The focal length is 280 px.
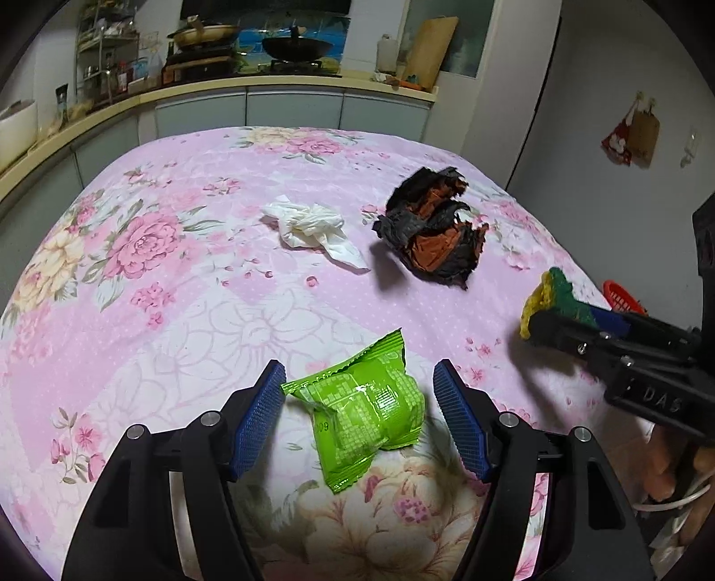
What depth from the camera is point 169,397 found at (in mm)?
104

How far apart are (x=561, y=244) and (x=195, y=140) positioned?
2.358m

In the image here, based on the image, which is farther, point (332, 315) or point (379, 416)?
point (332, 315)

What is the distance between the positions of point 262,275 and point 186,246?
0.232ft

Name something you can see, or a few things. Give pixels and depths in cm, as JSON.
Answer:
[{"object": "green snack wrapper", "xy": [364, 409], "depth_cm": 10.2}, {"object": "crumpled white tissue", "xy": [313, 228], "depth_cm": 18.6}, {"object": "pink floral tablecloth", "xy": [179, 291], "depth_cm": 14.9}]

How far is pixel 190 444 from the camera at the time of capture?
0.200ft

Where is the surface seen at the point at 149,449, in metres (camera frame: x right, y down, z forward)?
(-0.064, 0.047, 0.057)

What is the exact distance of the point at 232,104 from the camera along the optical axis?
2.399ft

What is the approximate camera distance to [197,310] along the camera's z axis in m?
0.143

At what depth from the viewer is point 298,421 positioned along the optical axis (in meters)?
0.112

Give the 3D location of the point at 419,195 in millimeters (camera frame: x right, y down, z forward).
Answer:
(42, -69, 174)

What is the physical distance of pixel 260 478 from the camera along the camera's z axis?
0.090 meters

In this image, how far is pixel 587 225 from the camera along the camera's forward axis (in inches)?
57.12

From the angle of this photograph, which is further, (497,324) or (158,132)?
(158,132)

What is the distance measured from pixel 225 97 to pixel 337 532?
3.650ft

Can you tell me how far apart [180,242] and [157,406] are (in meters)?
0.130

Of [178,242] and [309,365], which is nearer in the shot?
[309,365]

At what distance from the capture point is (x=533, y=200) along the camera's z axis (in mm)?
1908
